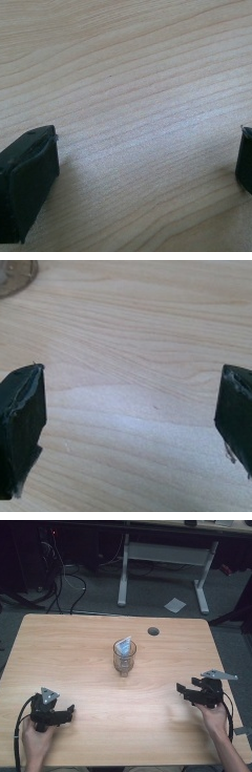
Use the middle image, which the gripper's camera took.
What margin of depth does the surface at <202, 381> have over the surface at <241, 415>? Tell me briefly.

Something like 0.089 m.

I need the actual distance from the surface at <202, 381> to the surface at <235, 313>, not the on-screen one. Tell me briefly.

~0.065 m

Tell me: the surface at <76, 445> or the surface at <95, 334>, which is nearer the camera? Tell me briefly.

Going with the surface at <76, 445>.

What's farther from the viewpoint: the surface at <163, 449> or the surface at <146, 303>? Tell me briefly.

The surface at <146, 303> is more distant.

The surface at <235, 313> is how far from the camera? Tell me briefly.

0.209 m or so.

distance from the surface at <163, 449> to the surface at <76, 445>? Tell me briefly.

Somewhere around 0.050 m.

